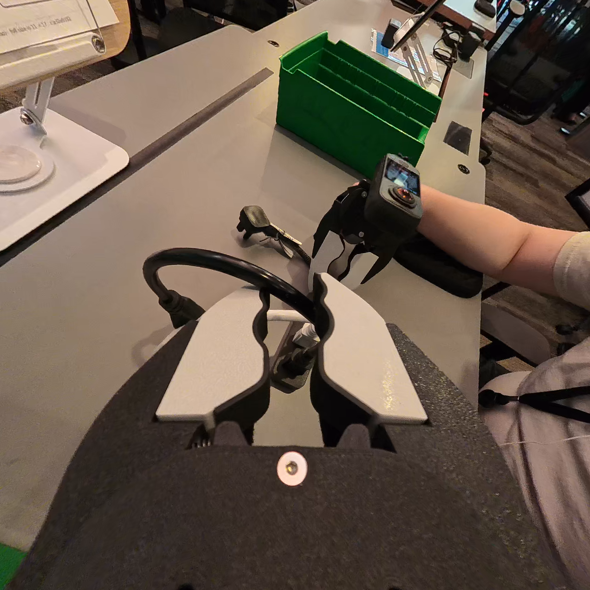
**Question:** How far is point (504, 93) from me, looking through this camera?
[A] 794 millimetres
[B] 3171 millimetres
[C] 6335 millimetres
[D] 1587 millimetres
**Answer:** D

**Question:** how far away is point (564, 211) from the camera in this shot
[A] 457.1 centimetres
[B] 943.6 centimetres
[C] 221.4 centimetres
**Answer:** C

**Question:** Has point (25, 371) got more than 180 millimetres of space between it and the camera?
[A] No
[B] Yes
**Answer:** B

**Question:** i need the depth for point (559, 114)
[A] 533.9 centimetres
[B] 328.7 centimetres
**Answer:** B

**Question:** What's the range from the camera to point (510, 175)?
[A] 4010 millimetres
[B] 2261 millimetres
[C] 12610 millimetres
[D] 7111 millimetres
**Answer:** B

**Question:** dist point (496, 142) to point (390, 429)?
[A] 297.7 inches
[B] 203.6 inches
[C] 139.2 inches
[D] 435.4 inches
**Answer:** C

